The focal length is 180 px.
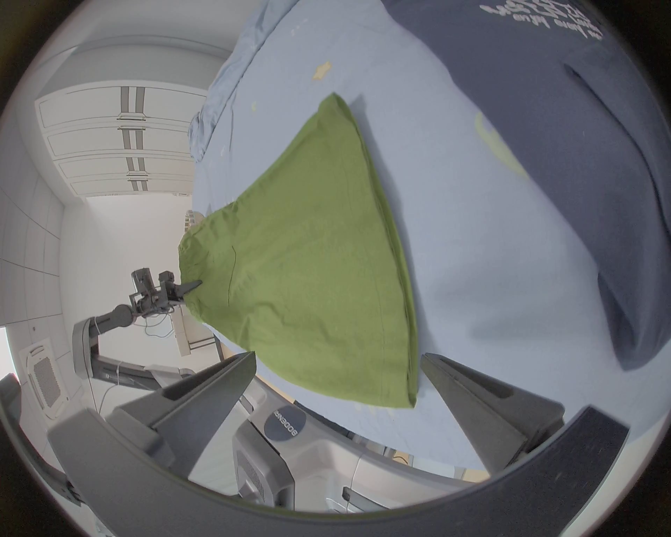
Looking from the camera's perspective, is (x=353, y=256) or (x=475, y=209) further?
(x=353, y=256)

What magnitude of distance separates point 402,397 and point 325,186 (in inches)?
7.69

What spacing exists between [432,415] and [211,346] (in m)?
3.888

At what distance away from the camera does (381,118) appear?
0.387ft

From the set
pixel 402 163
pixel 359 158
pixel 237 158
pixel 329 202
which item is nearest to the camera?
pixel 402 163

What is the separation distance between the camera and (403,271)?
12.0 centimetres

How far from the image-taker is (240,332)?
27.5cm

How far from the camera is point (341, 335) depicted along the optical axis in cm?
15.4

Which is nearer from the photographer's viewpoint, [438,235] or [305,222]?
[438,235]

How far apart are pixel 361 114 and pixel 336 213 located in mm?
95

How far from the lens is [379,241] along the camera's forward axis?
132 millimetres

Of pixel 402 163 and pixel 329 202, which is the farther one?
pixel 329 202

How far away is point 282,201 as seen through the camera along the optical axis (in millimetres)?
200

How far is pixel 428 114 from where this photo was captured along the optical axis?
0.305ft

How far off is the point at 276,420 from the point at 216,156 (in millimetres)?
783

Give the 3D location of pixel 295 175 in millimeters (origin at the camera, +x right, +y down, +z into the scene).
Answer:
(-43, -102, 183)

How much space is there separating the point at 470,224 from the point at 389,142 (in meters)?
0.084

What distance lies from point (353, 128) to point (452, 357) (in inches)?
7.50

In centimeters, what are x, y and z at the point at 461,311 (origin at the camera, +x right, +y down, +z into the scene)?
(7.9, 2.6, 9.6)

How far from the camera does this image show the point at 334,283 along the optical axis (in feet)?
0.517

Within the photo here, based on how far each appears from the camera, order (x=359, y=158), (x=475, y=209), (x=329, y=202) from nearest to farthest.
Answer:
1. (x=475, y=209)
2. (x=359, y=158)
3. (x=329, y=202)

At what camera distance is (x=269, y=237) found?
219mm

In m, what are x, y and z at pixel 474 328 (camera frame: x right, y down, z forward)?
(0.086, 0.036, 0.091)
